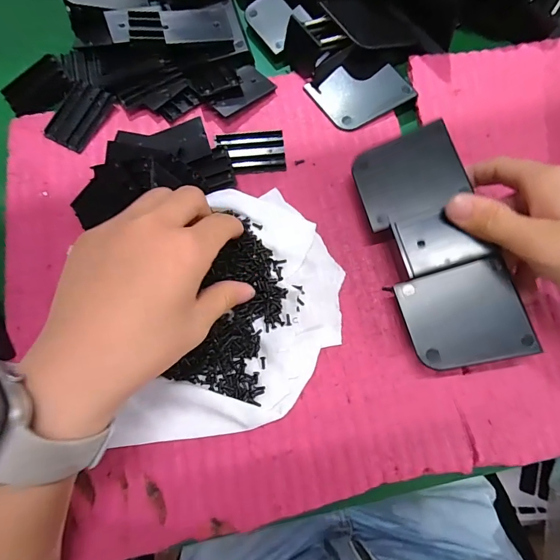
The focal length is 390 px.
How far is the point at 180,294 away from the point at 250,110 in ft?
0.644

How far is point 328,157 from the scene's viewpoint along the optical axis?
0.311 metres

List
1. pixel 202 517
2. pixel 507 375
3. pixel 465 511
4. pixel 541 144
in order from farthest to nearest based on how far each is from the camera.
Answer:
pixel 465 511
pixel 541 144
pixel 507 375
pixel 202 517

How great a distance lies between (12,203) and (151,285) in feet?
0.603

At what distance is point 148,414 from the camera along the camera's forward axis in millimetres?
250

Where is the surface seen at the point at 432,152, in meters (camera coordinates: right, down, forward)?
(0.106, -0.088, 0.270)

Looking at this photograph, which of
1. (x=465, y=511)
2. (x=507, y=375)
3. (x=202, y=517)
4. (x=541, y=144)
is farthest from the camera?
(x=465, y=511)

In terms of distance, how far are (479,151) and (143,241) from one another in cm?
26.9

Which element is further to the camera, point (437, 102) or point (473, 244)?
point (437, 102)

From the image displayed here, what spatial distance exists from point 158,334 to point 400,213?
17.4cm

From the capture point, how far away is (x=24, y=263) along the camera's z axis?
0.922 ft

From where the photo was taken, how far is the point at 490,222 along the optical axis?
0.227 m

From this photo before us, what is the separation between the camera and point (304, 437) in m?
0.250

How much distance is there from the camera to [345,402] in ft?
0.842

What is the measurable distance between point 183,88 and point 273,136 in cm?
8.3

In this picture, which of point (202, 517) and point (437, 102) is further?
point (437, 102)

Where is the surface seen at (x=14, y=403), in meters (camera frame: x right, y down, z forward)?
(-0.107, 0.050, 0.157)

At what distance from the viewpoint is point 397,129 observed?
318mm

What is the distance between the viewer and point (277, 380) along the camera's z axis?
254 millimetres

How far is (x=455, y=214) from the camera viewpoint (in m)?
0.239

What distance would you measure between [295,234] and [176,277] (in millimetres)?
119

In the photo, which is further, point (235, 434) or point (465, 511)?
point (465, 511)

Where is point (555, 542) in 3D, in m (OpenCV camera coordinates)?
(0.447, 0.425, 0.632)
